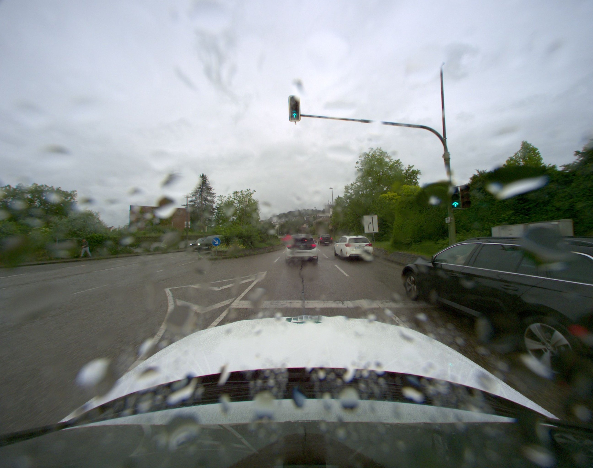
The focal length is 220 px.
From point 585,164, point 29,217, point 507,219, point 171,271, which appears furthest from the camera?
point 29,217

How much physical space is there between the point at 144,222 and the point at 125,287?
2271 inches

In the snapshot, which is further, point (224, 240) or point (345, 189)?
point (345, 189)

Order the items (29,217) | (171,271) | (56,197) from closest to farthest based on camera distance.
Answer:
(171,271), (29,217), (56,197)

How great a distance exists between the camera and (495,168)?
901 cm

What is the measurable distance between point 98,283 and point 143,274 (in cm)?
153

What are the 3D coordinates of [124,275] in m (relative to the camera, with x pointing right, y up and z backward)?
(-7.15, -1.70, -8.98)

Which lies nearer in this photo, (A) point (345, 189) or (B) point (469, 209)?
(B) point (469, 209)

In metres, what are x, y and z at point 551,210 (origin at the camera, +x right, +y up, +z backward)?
(7.96, 0.69, -7.06)

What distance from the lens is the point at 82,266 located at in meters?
12.3

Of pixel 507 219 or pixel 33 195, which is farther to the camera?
pixel 33 195

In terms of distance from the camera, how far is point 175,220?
189 ft

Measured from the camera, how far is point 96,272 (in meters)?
10.1

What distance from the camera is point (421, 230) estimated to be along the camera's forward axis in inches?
493

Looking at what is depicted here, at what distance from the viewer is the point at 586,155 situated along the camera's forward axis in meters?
6.42

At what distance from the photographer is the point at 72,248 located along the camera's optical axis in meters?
19.8

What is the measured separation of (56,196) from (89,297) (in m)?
65.4

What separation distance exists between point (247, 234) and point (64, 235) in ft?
57.3

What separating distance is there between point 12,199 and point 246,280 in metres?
64.6

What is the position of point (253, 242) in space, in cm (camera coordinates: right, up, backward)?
(-383, -76, -1794)

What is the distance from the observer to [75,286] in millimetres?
7088

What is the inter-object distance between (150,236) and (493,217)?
29770 millimetres

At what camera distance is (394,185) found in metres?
31.8
